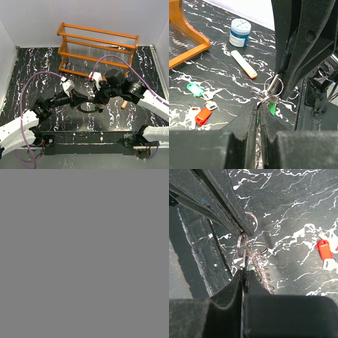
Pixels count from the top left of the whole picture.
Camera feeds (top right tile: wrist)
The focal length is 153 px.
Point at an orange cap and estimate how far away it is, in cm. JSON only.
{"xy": [244, 64], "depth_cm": 46.5}
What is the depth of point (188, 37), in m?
0.483
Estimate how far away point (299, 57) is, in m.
0.132
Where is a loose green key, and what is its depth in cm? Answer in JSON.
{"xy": [196, 89], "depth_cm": 37.9}
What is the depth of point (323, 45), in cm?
14.7
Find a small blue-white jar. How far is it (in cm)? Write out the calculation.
Location: (239, 32)
Edges: (238, 46), (242, 19)
Size in pixels = √((242 - 238)² + (46 - 19)²) = 27 px
True size ≈ 9.1 cm
Distance = focal length × true size / size in pixels = 153 × 9.1 / 27 = 51.6 cm
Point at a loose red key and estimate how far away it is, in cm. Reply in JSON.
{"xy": [202, 115], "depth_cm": 33.9}
